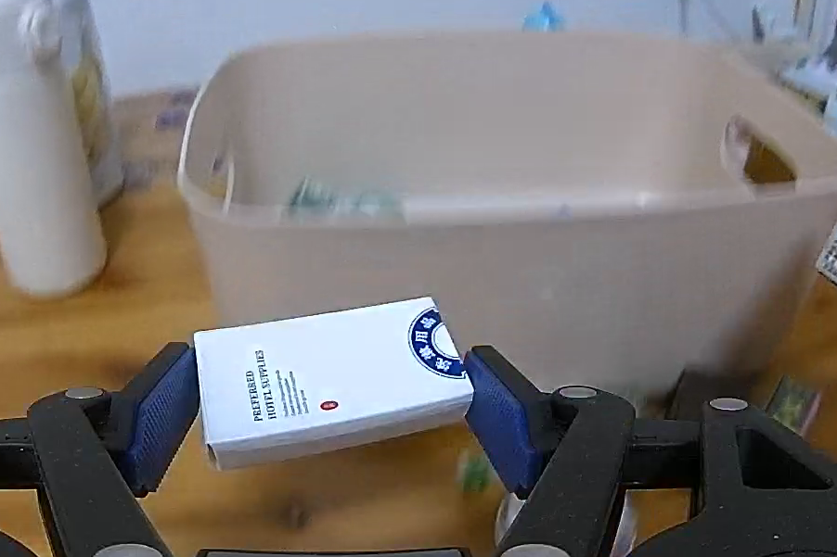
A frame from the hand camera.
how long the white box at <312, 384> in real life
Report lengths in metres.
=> About 0.05 metres.
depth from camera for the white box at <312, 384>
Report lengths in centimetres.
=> About 13 centimetres.
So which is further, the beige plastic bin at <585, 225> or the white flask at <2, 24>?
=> The white flask.
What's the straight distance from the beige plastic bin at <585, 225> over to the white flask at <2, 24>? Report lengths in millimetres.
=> About 272 millimetres.
